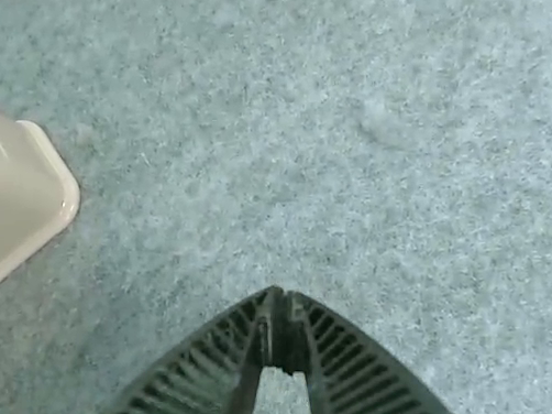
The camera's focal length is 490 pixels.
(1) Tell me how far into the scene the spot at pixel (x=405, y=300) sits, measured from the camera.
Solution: Close to 20.1 centimetres.
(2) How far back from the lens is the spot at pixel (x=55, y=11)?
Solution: It's roughly 29.9 centimetres from the lens.
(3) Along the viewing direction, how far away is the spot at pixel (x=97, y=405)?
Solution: About 22.5 centimetres from the camera.
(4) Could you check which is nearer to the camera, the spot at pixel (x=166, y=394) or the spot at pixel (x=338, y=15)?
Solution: the spot at pixel (x=166, y=394)
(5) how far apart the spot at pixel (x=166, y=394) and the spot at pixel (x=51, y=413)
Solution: That's roughly 17.3 centimetres.
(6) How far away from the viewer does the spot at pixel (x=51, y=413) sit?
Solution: About 23.1 centimetres.
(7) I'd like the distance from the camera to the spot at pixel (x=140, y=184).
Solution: Approximately 25.2 centimetres.
